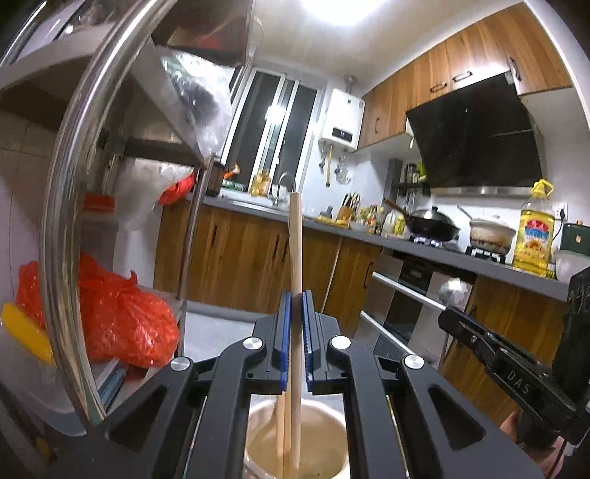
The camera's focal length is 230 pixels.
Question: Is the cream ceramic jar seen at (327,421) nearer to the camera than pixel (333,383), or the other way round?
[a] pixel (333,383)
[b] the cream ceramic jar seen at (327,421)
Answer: a

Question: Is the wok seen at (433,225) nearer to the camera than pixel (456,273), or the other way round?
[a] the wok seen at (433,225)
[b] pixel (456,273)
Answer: b

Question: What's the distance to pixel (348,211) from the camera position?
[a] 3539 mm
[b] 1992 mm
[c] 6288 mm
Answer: b

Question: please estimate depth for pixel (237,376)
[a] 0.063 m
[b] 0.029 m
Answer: a

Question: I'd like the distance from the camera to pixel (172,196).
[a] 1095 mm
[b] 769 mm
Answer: a

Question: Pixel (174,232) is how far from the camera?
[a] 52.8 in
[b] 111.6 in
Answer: a

